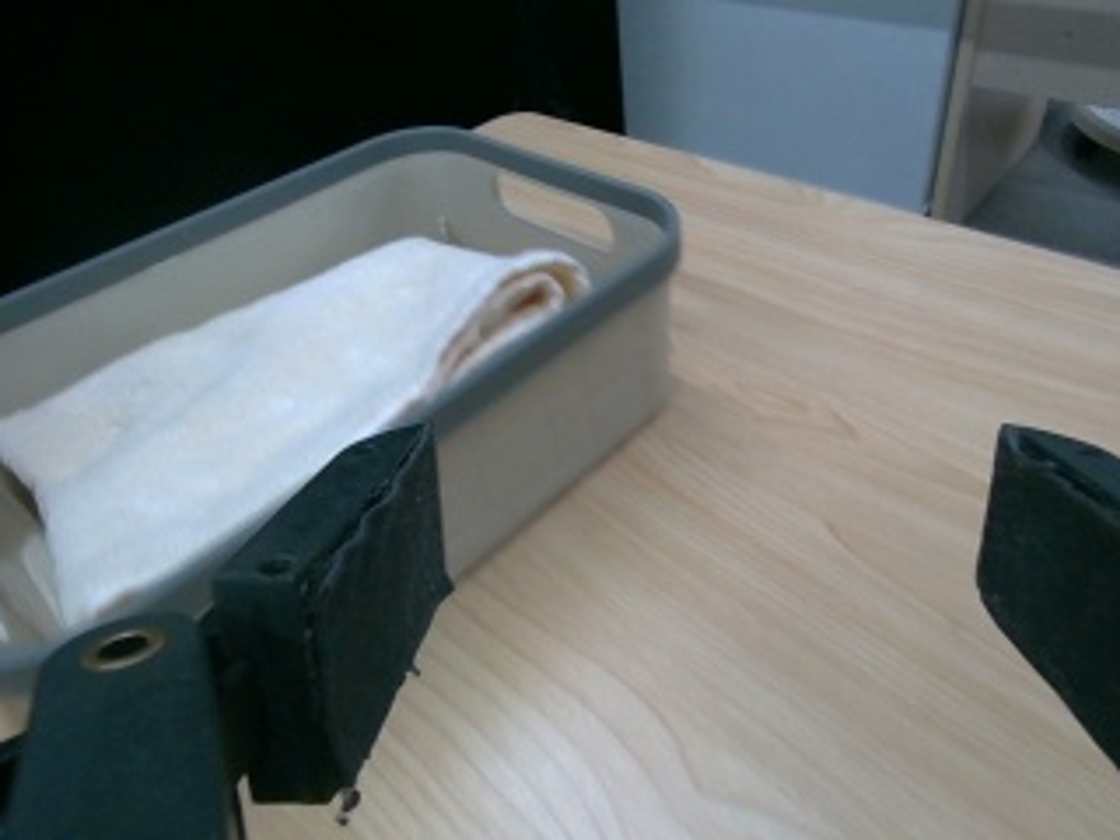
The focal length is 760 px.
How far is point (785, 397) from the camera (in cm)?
34.4
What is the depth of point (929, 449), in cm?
31.2
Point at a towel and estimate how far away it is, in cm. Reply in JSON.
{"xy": [166, 453], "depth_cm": 26.2}
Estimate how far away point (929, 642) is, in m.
0.250
